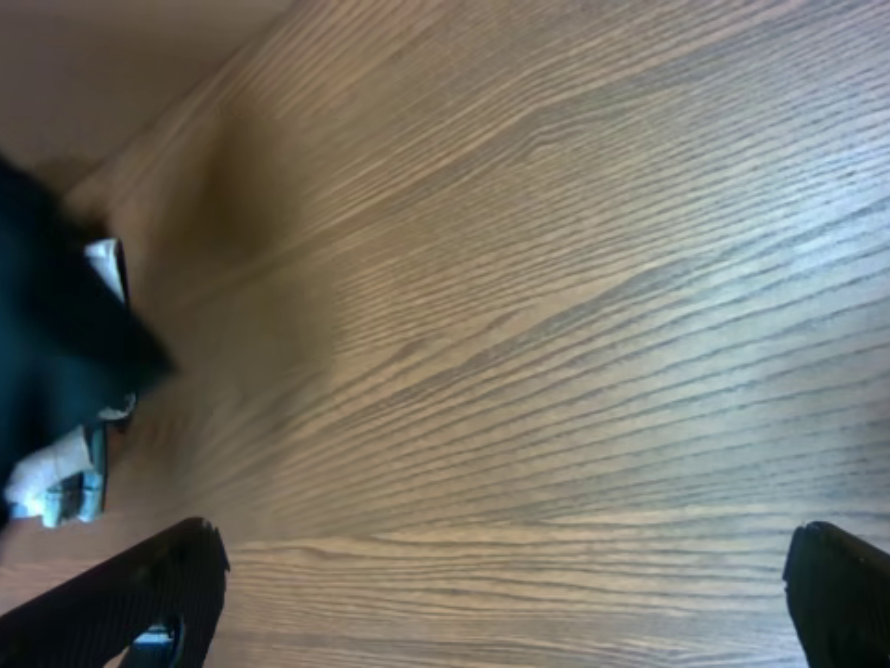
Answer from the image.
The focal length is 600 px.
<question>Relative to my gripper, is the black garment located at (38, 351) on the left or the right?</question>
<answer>left</answer>
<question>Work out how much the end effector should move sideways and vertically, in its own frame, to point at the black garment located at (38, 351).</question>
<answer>left: 21.9 cm; down: 5.3 cm</answer>
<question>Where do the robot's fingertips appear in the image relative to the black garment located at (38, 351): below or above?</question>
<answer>below</answer>
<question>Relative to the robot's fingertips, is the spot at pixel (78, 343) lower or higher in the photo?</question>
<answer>higher</answer>
